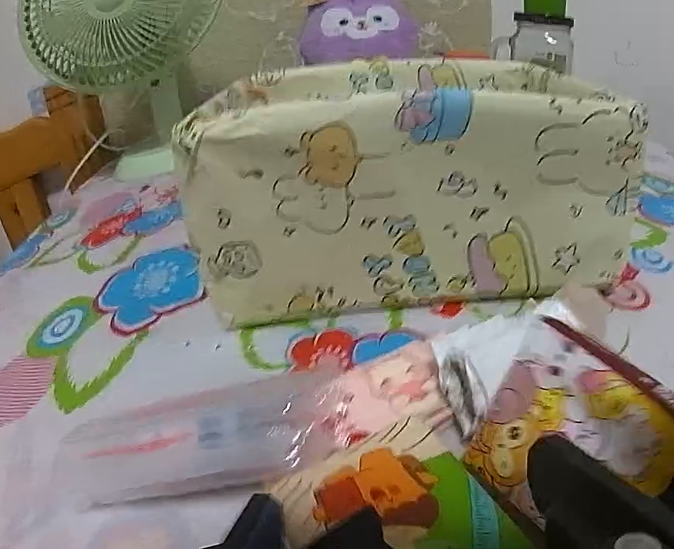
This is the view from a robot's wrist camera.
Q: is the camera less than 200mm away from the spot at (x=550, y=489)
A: Yes.
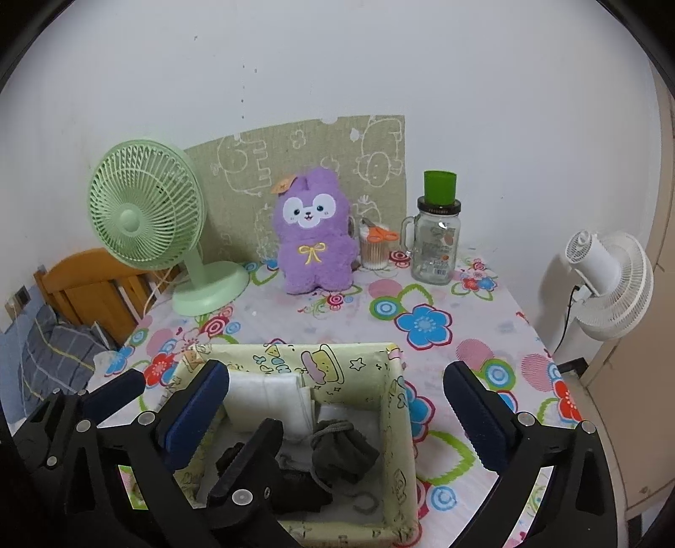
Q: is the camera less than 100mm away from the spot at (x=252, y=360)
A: No.
